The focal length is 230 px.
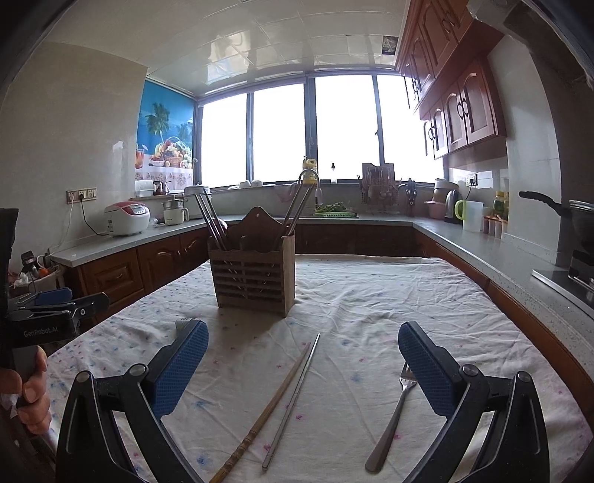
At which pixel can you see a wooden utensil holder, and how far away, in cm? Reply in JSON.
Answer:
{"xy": [253, 273], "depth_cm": 38.4}

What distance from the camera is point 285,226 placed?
1.361 feet

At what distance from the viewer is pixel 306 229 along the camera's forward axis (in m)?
1.48

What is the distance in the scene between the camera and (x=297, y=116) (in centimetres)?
200.5

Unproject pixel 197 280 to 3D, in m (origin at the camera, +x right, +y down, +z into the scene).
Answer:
(-0.276, 0.068, 0.559)

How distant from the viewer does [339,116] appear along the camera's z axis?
6.262 ft

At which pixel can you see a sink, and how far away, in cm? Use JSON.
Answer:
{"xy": [334, 212], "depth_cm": 156.8}

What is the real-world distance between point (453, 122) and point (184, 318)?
62.88 inches

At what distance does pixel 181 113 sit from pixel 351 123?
5.952ft

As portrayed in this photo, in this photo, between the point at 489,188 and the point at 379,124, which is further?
the point at 379,124

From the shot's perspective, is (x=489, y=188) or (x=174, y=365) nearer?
(x=174, y=365)

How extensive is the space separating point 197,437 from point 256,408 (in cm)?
7.2

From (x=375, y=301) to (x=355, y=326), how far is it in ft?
0.33

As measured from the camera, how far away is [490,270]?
41.8 centimetres

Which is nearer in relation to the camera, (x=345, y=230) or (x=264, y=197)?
(x=345, y=230)

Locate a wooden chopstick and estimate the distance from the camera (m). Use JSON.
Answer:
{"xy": [267, 409], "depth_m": 0.192}

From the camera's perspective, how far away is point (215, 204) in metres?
2.22

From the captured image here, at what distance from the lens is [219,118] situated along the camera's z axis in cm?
217.5

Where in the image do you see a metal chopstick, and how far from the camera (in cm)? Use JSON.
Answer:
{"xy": [293, 398], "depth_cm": 21.1}

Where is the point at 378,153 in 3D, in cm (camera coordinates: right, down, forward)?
(71.0, -94.8, 190.6)

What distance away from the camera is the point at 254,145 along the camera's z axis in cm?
218.6

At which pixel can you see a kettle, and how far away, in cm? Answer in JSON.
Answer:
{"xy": [450, 206], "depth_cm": 127.4}
